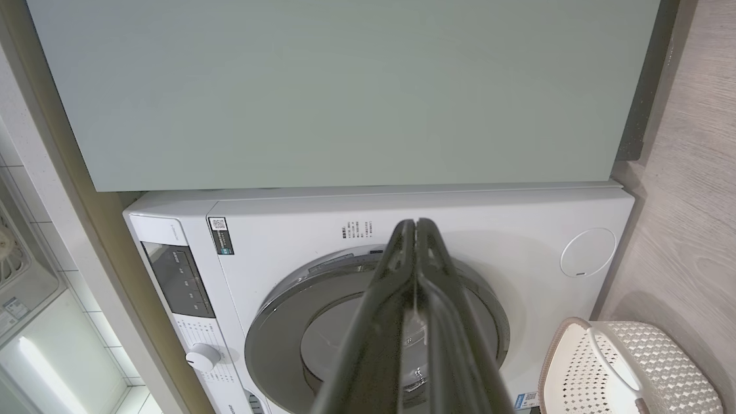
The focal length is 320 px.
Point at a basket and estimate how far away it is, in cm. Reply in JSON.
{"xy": [620, 349], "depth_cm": 48.2}
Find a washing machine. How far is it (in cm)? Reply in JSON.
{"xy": [260, 255], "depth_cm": 51.7}
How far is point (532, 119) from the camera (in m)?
0.492
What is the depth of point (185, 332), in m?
0.592
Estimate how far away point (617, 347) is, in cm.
48.3
